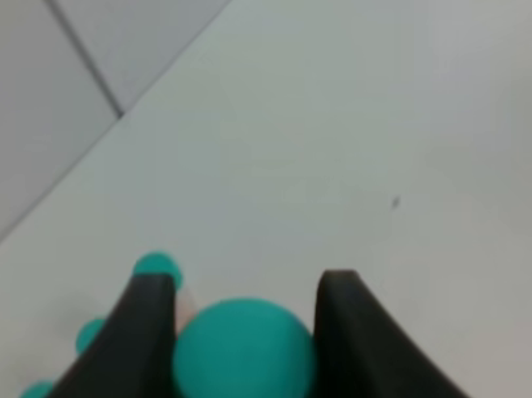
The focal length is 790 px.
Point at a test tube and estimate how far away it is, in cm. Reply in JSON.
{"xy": [245, 368], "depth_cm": 10.7}
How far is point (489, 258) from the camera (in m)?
0.426
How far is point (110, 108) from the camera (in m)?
0.593
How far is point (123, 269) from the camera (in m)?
0.497
